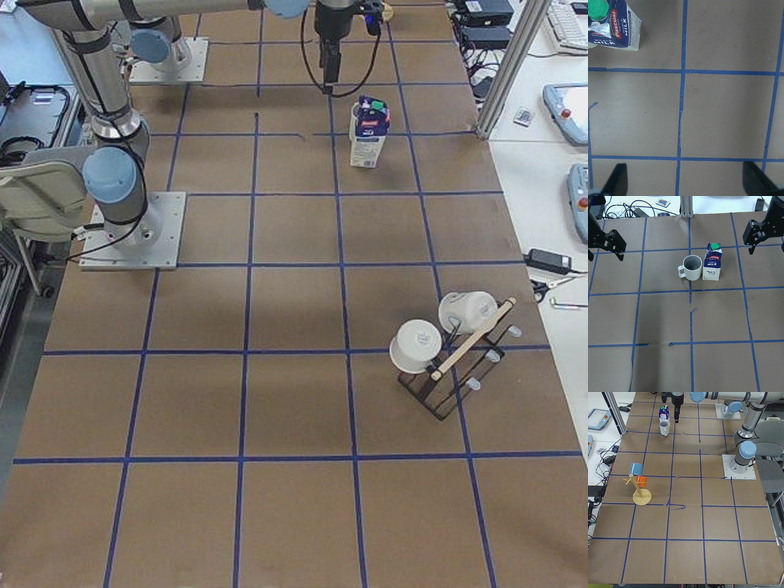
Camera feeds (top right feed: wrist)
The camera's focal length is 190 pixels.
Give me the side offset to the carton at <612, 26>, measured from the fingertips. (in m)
0.096 m left.
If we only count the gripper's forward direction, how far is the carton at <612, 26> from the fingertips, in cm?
12.9 cm.
